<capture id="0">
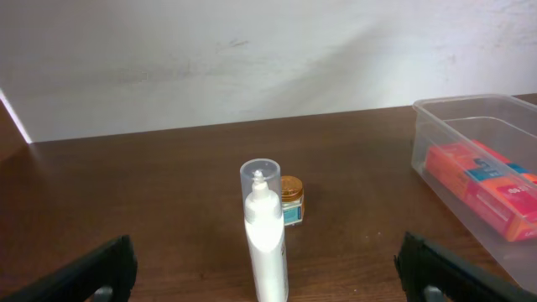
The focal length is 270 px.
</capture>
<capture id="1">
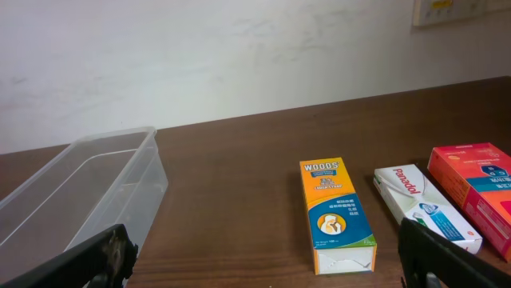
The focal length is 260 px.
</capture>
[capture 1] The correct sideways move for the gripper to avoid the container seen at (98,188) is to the right.
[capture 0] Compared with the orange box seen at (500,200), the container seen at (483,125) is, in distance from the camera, farther.
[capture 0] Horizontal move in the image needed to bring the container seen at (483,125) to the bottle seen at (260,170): left.
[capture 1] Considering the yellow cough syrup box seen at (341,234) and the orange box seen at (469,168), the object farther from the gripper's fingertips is the orange box.
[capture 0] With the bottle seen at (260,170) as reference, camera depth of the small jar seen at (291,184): farther.
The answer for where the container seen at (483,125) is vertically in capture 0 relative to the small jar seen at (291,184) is up.
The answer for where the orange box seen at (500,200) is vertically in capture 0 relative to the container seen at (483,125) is down.
